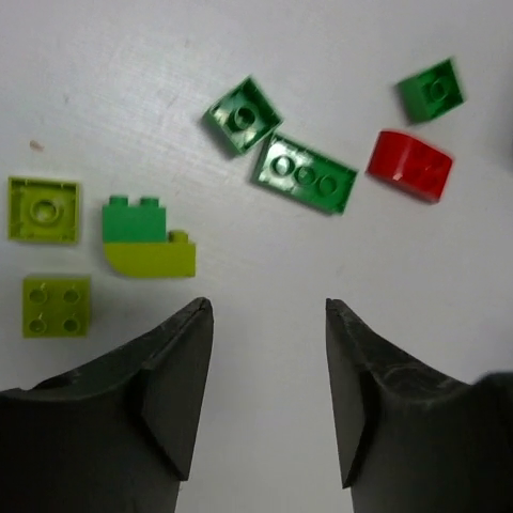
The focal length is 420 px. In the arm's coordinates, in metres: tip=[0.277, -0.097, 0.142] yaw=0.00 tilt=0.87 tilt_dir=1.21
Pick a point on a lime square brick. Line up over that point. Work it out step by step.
Lime square brick: at (42, 205)
Spot straight below the gripper: (198, 271)
Gap right in the image ~ -0.083 m
Gap up in the image ~ 0.039 m
Image right, in the arm's axes = (cos(yaw), sin(yaw)) = (cos(0.00), sin(0.00)) = (1.000, 0.000)
Image up, in the arm's axes = (-sin(yaw), cos(yaw)) = (0.000, 1.000)
Move = gap right * image right + gap up * image up = -0.083 * (1.000, 0.000) + 0.039 * (0.000, 1.000) = (-0.083, 0.039) m
Goal = tip + move = (0.277, -0.097) + (-0.083, 0.039) = (0.194, -0.058) m
Distance to move = sqrt((-0.083)**2 + 0.039**2) = 0.092 m
Lined up before the move (within 0.02 m)? 0.092 >= 0.02, so no
